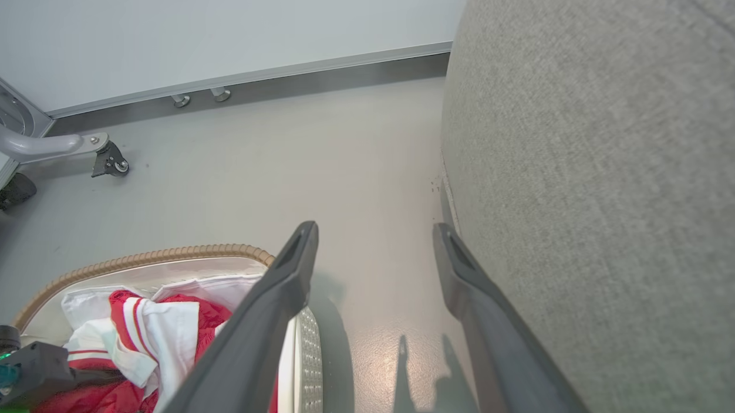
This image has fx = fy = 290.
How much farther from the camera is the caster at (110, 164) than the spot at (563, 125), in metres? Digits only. 0.407
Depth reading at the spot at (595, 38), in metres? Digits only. 0.107
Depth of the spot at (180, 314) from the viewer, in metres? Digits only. 0.270
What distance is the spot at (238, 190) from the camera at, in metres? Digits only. 0.498
